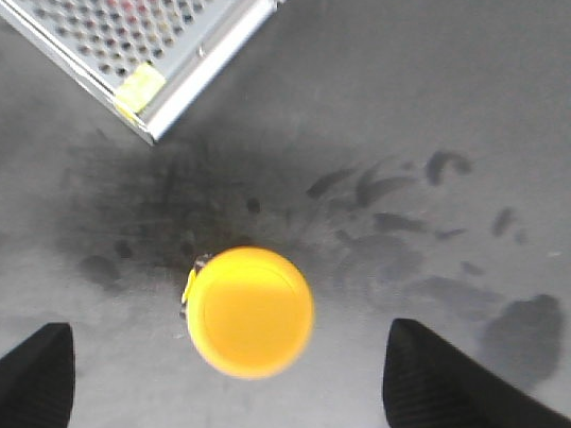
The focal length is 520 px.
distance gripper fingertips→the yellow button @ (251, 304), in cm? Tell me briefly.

roughly 3.9 centimetres

